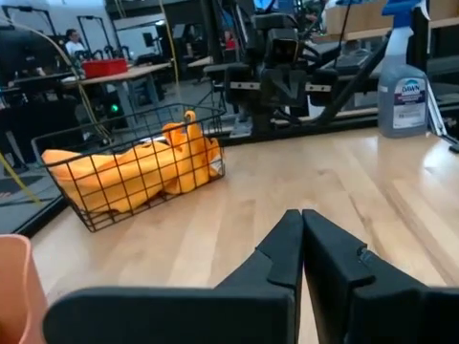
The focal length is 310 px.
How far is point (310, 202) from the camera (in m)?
0.47
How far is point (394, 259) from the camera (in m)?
0.34
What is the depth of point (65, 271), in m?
0.39
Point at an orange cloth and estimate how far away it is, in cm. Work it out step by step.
Position in the image: (153, 167)
Edge pixels: (70, 198), (217, 143)
Apparent size = sqrt((217 - 70)^2 + (198 - 143)^2) = 157 px
Real size: about 24.7 cm
Depth = focal length * real size / apparent size = 310 * 24.7 / 157 = 48.8 cm
